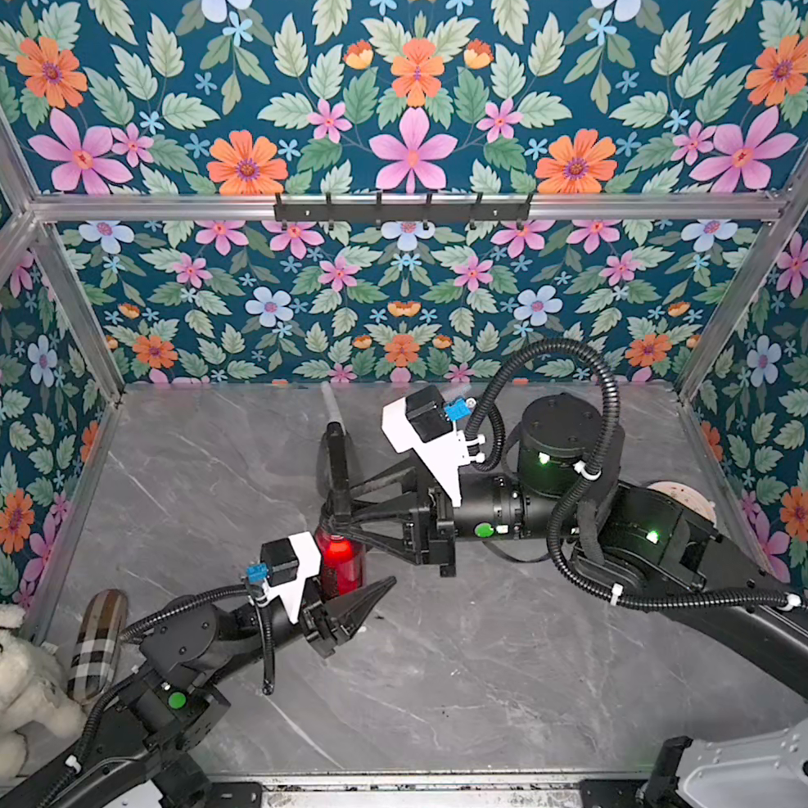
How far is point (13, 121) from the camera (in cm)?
86.4
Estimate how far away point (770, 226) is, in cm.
96.7
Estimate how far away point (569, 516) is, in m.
0.471
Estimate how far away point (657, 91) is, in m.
0.837
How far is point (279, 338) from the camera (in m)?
1.178
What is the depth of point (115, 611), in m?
0.896
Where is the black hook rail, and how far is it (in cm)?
(327, 213), 93.0 cm
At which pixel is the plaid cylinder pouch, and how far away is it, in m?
(92, 672), 0.835 m
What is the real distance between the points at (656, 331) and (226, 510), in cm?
88.3
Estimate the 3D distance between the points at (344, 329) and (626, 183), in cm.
53.9
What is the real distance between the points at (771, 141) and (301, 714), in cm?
107.6
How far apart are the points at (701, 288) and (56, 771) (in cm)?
118.4
